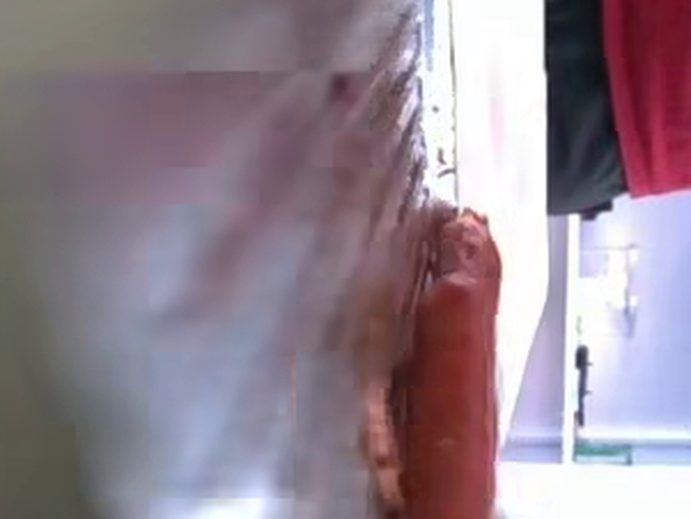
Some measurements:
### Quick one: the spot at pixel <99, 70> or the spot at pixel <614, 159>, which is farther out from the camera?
The spot at pixel <614, 159>

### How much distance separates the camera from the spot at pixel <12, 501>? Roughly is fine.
8 centimetres

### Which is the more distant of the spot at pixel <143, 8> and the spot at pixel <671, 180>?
The spot at pixel <671, 180>

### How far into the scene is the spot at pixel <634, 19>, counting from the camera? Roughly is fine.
76 centimetres

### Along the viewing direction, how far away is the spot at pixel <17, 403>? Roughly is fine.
8 centimetres

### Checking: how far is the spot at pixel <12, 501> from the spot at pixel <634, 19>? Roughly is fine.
78 centimetres

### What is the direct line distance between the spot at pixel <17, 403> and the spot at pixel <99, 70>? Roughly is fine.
3 centimetres

